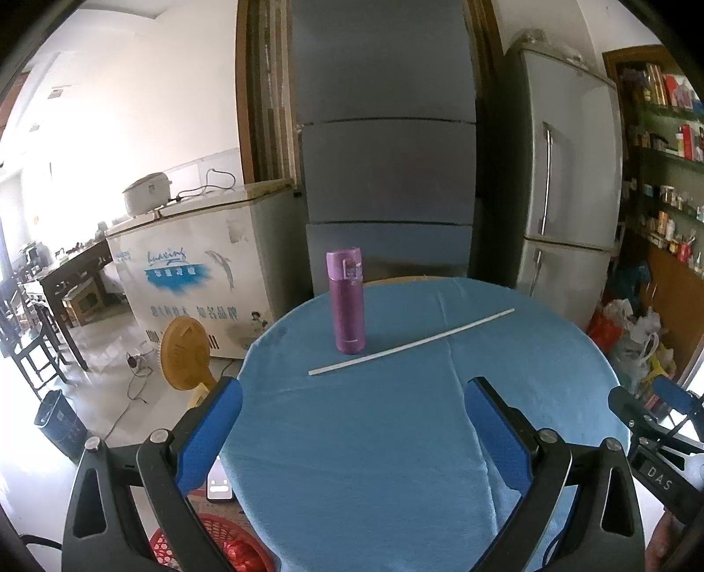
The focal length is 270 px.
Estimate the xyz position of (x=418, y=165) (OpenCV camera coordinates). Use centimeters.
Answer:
(20.3, -42.0, 73.7)

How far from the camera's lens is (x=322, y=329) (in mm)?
640

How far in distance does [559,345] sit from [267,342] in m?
0.707

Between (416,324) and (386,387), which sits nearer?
(386,387)

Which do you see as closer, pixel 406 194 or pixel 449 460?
pixel 449 460

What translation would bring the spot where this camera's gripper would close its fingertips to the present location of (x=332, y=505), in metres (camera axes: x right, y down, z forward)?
(-0.025, 0.237, 0.157)

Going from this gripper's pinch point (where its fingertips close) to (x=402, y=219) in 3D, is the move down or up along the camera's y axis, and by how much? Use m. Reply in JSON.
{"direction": "up", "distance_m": 0.302}

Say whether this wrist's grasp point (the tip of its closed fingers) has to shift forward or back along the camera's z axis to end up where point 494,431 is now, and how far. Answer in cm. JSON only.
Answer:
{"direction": "back", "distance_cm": 4.8}

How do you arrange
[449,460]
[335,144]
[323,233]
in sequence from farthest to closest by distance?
[323,233] → [335,144] → [449,460]

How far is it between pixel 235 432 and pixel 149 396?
126.6 centimetres

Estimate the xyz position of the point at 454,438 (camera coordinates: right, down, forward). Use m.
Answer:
(0.160, 0.213, 0.364)

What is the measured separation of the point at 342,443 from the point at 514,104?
125.3cm

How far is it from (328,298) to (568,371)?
652mm

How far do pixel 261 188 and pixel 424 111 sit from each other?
2.234 feet

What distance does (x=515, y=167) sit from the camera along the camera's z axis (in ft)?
2.769

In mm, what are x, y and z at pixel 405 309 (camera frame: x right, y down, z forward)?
(138, 19, 693)

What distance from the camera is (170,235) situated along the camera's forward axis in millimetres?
1008

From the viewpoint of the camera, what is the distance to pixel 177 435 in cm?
6.8

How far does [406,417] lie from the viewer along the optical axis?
41.1cm

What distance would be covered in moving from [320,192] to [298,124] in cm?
24.7

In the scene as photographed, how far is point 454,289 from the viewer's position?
770 mm

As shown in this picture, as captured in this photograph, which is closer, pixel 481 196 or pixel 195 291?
pixel 195 291

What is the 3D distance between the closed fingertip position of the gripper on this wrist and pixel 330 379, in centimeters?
38.5

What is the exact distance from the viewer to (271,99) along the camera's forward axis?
4.059 feet

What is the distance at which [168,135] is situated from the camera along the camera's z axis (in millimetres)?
1298

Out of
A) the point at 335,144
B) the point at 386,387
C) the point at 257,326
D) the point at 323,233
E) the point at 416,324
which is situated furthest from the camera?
the point at 257,326

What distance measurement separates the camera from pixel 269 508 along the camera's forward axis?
279 mm
